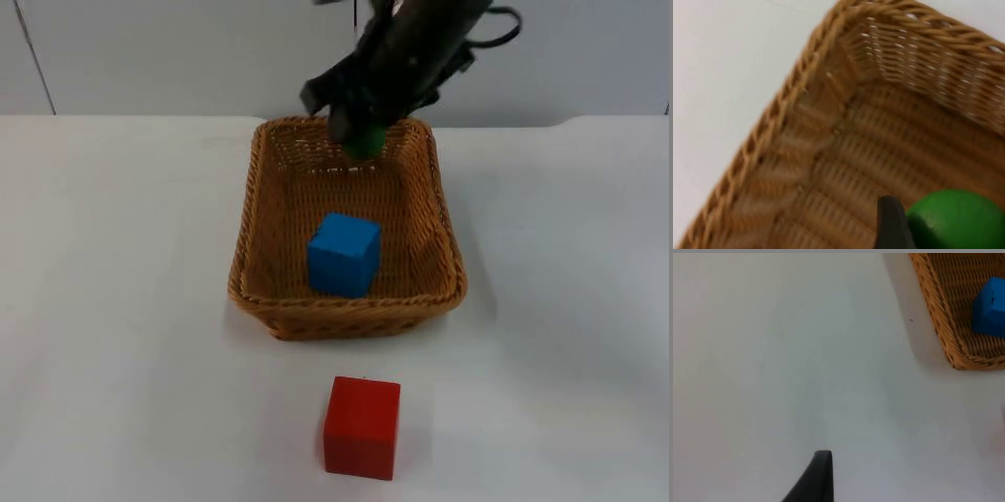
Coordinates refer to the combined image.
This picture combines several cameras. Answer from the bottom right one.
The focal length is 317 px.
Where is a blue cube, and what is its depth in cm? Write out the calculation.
Location: (989, 308)
Opposite edges: (988, 279), (988, 335)
Size in the image = 335 - 279 = 56 px
Physical size ~ 7.0 cm
Depth = focal length * physical size / size in the image = 317 * 7.0 / 56 = 39.6 cm
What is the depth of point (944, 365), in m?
0.42
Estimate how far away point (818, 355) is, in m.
0.41
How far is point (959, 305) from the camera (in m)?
0.44
